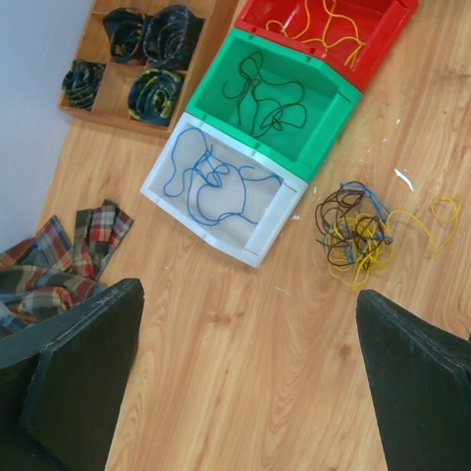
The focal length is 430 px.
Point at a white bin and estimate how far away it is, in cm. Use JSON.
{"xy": [203, 191], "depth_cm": 60.1}
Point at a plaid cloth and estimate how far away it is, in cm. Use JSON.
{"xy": [41, 275], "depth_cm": 68.9}
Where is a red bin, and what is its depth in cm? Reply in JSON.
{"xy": [344, 31], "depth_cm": 54.2}
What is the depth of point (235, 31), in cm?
52.6
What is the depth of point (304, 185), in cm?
50.3
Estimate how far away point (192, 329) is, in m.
0.58
